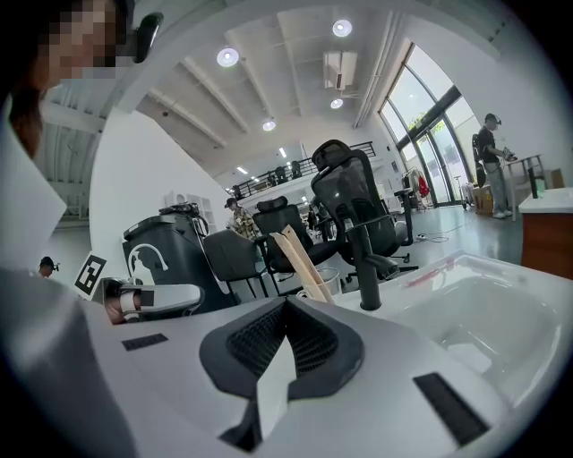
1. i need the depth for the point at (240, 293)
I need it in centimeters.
132.6 cm
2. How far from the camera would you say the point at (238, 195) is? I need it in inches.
232.0 in
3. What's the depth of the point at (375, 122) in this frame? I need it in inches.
153.5 in
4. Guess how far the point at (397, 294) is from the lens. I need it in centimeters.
23.9 cm
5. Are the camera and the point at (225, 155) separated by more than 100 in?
Yes
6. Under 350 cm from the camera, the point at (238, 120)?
No
